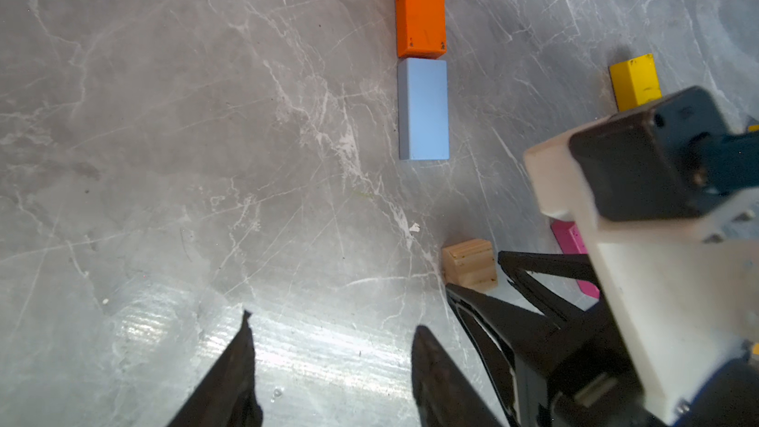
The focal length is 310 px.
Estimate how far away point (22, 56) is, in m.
0.153
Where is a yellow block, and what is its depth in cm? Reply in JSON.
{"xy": [633, 75], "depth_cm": 24.6}
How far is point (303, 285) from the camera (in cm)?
18.7
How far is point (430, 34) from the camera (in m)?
0.198
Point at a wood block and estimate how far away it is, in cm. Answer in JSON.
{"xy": [467, 258], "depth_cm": 20.2}
